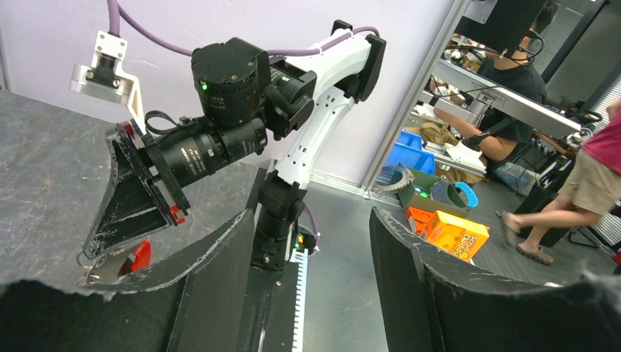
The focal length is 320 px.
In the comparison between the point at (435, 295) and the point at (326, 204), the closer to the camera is the point at (435, 295).
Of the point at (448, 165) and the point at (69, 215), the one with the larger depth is the point at (448, 165).
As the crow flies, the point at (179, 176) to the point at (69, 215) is 40 centimeters.
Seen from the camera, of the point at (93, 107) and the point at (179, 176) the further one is the point at (93, 107).
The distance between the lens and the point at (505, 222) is 286 centimeters.
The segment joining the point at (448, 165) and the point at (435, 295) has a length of 141 centimeters.
